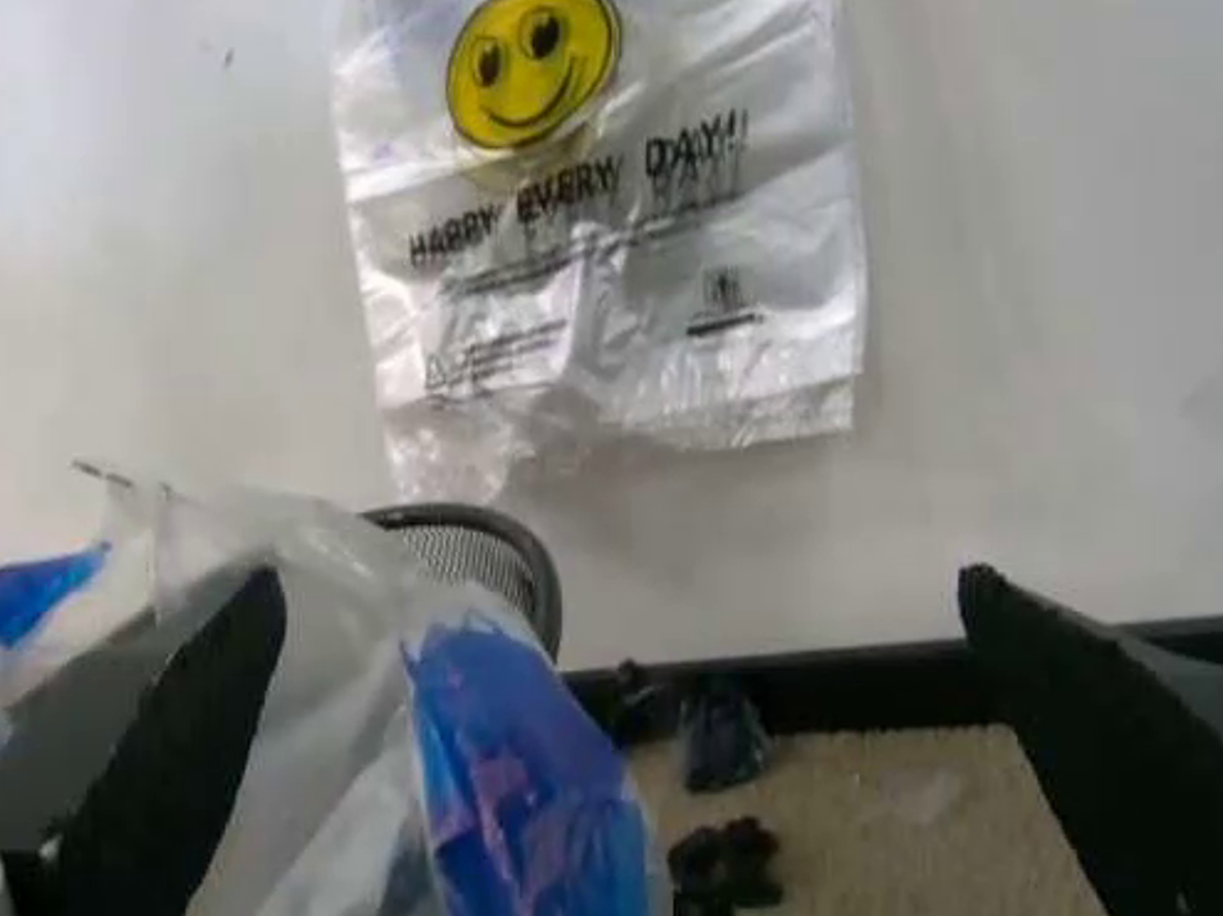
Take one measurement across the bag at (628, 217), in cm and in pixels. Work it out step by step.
Physical size ≈ 31.6 cm
Edges: (355, 245), (855, 195)
Size in pixels = √((855 − 355)² + (245 − 195)²) = 502 px
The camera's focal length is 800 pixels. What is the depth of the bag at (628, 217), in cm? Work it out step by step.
Depth = focal length × physical size ÷ size in pixels = 800 × 31.6 ÷ 502 = 50.4 cm
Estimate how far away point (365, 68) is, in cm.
50.6
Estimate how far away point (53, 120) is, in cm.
63.7
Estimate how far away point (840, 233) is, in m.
0.417
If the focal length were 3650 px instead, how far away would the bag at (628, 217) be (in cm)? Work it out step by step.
Depth = focal length × physical size ÷ size in pixels = 3650 × 31.6 ÷ 502 = 229.8 cm
